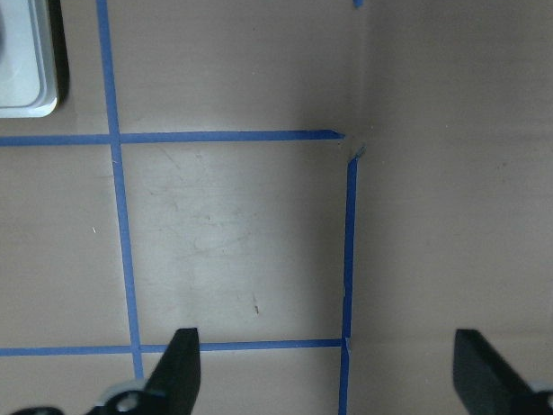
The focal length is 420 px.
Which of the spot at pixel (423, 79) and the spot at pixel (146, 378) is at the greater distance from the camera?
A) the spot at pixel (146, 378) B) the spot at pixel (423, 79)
A
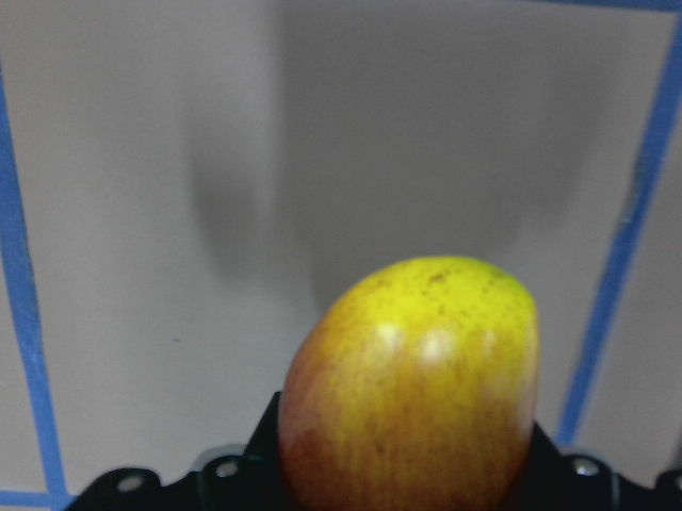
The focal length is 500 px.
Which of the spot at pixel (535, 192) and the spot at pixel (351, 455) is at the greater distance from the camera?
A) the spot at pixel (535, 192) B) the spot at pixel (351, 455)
A
